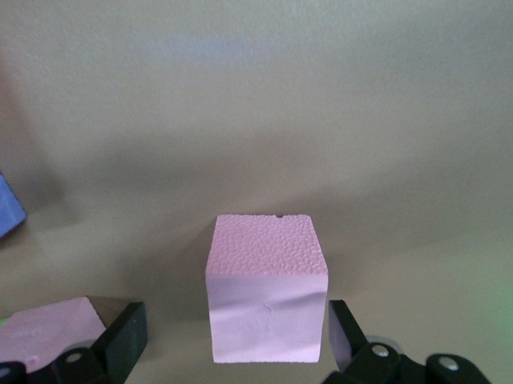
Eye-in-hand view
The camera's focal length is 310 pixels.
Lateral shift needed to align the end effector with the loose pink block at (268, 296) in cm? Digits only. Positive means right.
1.5
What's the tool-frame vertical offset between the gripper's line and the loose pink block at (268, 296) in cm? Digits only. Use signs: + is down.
-1.2
